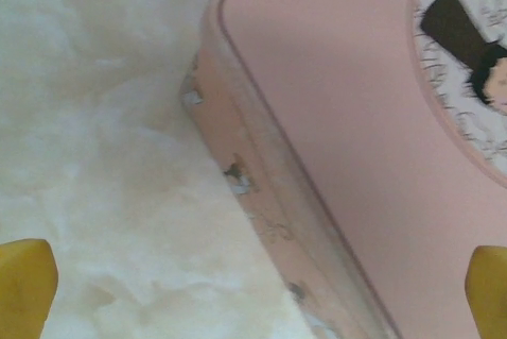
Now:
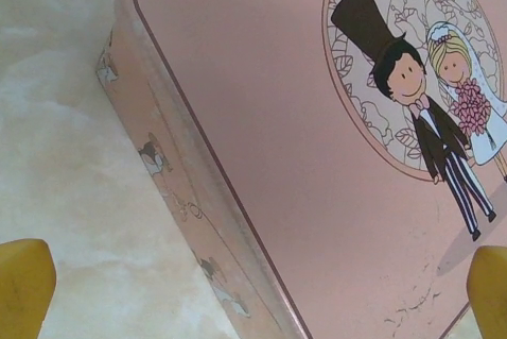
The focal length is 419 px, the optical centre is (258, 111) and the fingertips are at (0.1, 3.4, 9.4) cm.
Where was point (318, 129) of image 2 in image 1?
[412, 143]
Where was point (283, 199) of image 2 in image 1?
[380, 218]
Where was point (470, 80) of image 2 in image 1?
out of view
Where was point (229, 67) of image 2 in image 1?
[315, 83]
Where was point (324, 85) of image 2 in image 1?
[415, 97]
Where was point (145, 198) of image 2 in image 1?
[232, 219]
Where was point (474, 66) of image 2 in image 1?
out of view
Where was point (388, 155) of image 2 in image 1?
[492, 170]
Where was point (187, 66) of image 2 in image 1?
[273, 84]
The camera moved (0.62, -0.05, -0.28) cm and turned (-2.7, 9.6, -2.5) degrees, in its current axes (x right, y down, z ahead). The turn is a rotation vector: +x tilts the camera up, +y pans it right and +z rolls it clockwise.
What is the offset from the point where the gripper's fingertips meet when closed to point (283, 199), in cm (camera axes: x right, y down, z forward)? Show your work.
Match in image 1: (380, 218)
Lens distortion: small
With the camera's turn undone = (380, 218) rotated by (2.7, -9.6, 2.5) degrees = (302, 198)
Disparity in x = 302 - 283 = 19 px
Pixels from centre = 302 - 258 = 44 px
Depth = (focal length * move right - pixels from centre * move ahead) / disparity = (419 * 0.62 - 44 * (-0.28)) / 19 = (259.78 - (-12.32)) / 19 = 272.1 / 19 = 14.3 cm
Right of the camera = (x - centre x) * depth / focal length = (283 - 258) * 14.3 / 419 = 0.9 cm
Down from the camera = (y - centre y) * depth / focal length = (199 - 111) * 14.3 / 419 = 3.0 cm
From the fingertips = (right, down, depth) - fingertips = (0.9, 3.0, 14.3) - (0.1, 3.4, 9.4) = (0.8, -0.4, 4.9) cm
Between the fingers? no
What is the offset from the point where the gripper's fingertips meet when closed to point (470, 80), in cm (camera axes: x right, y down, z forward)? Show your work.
Match in image 1: out of view, so can't triangulate
Depth ~ 20.4 cm
Right of the camera = (x - centre x) * depth / focal length = (470 - 258) * 20.4 / 419 = 10.3 cm
Down from the camera = (y - centre y) * depth / focal length = (80 - 111) * 20.4 / 419 = -1.5 cm
From the fingertips = (right, down, depth) - fingertips = (10.3, -1.5, 20.4) - (0.1, 3.4, 9.4) = (10.2, -4.9, 11.0) cm
Between the fingers? no
